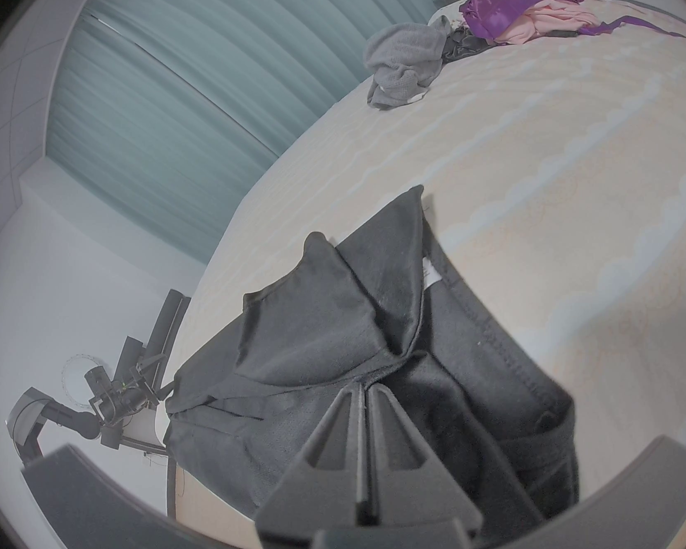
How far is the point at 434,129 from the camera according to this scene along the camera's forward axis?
19.5cm

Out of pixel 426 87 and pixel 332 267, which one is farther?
pixel 426 87

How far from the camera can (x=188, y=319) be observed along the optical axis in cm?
70.3

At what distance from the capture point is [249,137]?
1357 millimetres

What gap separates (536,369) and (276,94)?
67.77 inches

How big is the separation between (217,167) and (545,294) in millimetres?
2027

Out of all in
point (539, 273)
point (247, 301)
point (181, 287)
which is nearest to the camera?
point (539, 273)

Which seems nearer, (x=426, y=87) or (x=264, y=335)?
(x=264, y=335)

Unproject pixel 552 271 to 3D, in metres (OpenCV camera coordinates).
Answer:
(0.097, -0.002, 0.073)

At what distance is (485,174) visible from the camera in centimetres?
12.6

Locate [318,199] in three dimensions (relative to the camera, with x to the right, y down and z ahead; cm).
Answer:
(-3.8, -11.2, 31.1)

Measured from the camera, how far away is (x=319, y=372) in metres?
0.115

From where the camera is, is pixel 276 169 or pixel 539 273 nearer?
pixel 539 273

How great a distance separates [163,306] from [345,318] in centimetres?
249.8

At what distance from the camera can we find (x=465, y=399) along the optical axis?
7.3 centimetres

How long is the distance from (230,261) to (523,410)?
0.634 metres

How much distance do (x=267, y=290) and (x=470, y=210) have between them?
208 millimetres

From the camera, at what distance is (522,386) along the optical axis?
6.2 centimetres

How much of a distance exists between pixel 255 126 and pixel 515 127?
169.5cm

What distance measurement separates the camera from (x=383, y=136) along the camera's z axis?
270 mm

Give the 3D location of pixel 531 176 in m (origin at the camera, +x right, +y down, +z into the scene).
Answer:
(0.118, -0.063, 0.099)

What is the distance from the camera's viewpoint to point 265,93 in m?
1.132

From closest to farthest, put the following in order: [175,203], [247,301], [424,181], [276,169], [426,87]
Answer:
1. [424,181]
2. [247,301]
3. [426,87]
4. [276,169]
5. [175,203]
